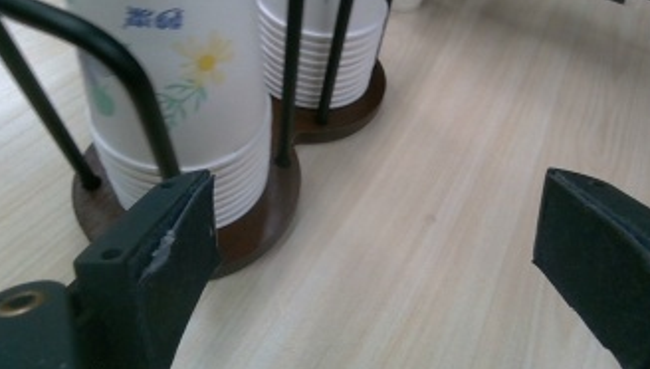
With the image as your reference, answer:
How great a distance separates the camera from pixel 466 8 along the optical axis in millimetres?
371

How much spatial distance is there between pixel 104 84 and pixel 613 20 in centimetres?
45.6

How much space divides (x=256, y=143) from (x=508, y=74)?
23.2 centimetres

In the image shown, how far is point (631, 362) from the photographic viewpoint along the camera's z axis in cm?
7.0

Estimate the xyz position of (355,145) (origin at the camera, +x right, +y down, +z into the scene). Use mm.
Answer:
(18, -23, 255)

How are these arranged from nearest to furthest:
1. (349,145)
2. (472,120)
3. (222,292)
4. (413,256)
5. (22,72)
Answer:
(22,72), (222,292), (413,256), (349,145), (472,120)

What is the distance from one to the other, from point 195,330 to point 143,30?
0.396ft

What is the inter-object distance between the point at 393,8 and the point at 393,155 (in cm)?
16.1

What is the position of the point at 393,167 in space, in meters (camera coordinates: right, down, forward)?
(0.040, -0.010, 0.249)

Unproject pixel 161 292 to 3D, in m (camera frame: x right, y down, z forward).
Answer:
(-0.027, 0.018, 0.073)

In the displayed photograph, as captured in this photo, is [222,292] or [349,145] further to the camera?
[349,145]

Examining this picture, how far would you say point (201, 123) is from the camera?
14.7cm

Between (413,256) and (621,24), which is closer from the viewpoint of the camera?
(413,256)

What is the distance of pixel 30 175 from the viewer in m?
0.214

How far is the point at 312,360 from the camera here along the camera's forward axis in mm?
181

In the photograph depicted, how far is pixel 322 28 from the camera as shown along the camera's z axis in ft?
0.683

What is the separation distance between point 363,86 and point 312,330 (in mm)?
143

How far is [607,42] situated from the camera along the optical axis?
1.229 ft

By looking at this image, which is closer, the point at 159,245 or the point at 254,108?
the point at 159,245

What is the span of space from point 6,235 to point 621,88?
41.7 cm

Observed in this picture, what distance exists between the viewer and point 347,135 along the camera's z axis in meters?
0.258

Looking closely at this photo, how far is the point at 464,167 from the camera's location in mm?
258

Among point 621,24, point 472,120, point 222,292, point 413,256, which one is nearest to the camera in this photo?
point 222,292
